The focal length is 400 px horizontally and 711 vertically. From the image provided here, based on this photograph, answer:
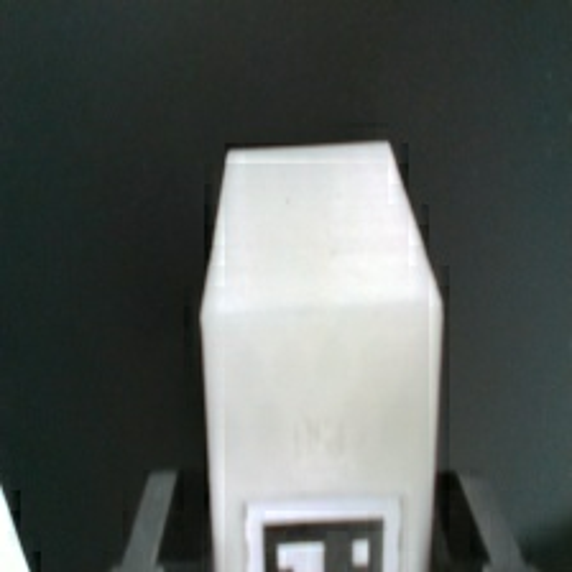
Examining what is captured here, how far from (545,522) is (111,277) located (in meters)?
0.12

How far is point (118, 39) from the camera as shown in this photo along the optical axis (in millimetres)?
86

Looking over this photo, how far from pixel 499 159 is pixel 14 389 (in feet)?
0.39

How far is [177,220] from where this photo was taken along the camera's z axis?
0.09 metres

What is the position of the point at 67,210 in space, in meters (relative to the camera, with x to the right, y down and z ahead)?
(-0.050, -0.009, 0.091)

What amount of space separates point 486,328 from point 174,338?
0.08 metres

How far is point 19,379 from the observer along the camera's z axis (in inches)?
3.83

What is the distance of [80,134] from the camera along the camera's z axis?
0.09 meters

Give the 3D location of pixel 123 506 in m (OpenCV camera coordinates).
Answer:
(-0.042, 0.032, 0.104)

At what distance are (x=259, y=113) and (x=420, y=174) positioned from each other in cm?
3.8

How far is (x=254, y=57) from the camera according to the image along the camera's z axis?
8.7 cm

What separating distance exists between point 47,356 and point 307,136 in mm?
68

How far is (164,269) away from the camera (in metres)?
0.09

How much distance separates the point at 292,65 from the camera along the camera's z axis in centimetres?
8.8

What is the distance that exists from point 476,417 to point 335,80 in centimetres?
6.0

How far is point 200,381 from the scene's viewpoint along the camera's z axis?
9.9 cm

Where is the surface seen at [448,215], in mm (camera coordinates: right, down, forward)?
(37, -9, 94)

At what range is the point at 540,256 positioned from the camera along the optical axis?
97 mm
